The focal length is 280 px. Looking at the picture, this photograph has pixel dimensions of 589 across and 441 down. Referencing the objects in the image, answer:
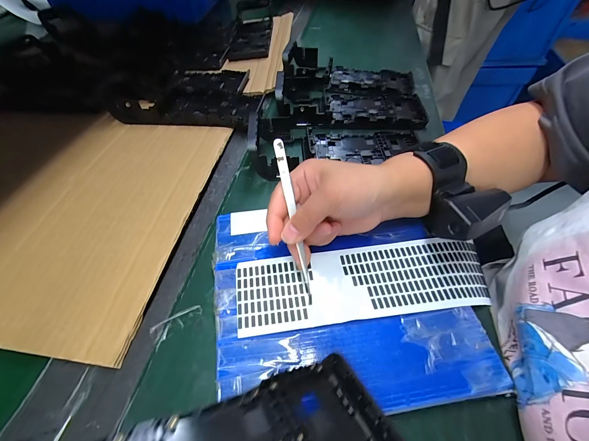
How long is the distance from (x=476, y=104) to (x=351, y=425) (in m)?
1.67

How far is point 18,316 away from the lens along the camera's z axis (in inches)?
8.96

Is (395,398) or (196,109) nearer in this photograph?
(395,398)

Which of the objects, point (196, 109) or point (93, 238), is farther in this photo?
point (196, 109)

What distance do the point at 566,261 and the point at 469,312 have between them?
2.87 inches

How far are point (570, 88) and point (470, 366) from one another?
253mm

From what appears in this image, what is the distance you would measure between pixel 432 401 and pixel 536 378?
6.4cm

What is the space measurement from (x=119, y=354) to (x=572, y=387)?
293 mm

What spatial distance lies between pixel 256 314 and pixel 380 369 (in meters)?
0.10

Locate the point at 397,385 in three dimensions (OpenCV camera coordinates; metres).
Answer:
(0.071, 0.114, 0.190)

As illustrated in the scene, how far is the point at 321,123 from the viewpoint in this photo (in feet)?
1.29

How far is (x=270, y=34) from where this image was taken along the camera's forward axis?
1.933ft

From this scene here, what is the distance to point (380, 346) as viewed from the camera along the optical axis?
207 mm

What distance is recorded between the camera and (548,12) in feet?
3.33

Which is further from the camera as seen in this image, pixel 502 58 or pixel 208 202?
pixel 502 58

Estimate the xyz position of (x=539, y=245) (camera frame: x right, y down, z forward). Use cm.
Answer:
(18.8, 1.9, 21.1)

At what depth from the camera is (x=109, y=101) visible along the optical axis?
382mm

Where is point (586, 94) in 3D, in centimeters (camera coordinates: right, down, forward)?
(24.2, -10.4, 22.8)

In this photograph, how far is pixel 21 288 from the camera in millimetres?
240

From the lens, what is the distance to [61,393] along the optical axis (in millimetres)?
200

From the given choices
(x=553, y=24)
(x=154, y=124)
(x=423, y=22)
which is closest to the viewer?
(x=154, y=124)

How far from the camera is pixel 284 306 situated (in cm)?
22.3

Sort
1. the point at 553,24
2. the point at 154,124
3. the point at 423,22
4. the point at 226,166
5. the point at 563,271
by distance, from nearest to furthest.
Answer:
the point at 563,271, the point at 226,166, the point at 154,124, the point at 423,22, the point at 553,24
